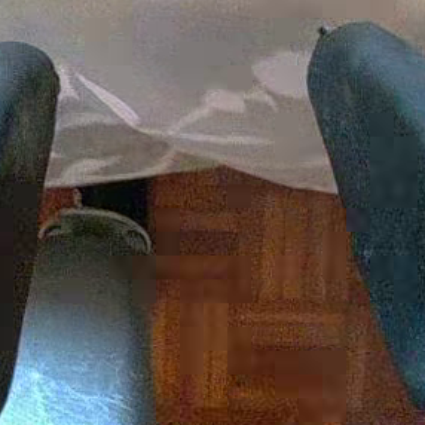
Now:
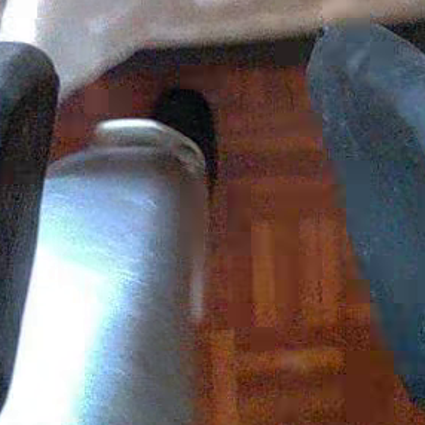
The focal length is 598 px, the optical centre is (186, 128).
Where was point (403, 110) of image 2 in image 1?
on the gripper
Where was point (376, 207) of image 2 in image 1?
on the gripper
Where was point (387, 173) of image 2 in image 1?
on the gripper
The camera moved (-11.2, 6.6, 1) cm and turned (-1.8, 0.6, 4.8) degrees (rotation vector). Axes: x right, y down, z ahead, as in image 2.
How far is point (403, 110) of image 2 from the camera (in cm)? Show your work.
Same point in image 1: it moves with the camera, so can't triangulate
Estimated depth ≈ 6.8 cm
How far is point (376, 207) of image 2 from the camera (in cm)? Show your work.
Same point in image 1: it moves with the camera, so can't triangulate
Estimated depth ≈ 7.4 cm
